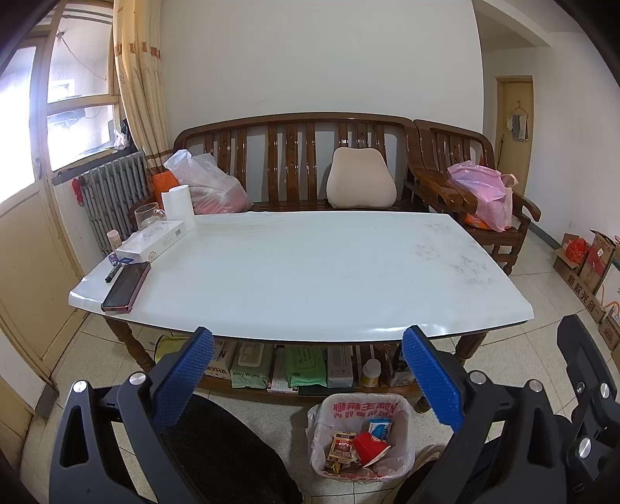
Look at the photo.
When the spot at (436, 428) and the spot at (410, 208) are compared by camera distance, the farther is the spot at (410, 208).
The z-distance from the camera to the spot at (353, 94) is 1.257m.
The spot at (443, 264) has a depth from the camera of 0.453m.
The straight-line distance between the spot at (410, 208) and the spot at (306, 361) is 1.172m.
